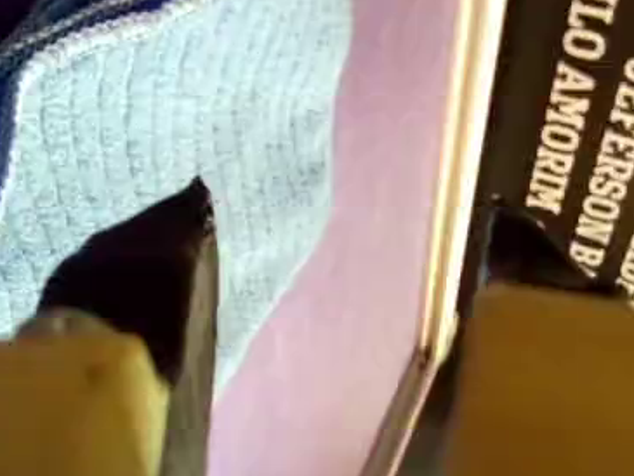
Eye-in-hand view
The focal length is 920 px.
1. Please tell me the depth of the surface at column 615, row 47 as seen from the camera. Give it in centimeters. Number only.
59.1
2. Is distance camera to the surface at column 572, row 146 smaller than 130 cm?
yes
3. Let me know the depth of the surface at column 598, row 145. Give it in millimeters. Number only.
657
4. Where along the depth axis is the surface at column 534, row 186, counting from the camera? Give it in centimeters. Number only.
71.3
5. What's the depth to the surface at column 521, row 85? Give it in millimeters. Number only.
645
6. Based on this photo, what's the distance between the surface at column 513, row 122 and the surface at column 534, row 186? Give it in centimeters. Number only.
6.5
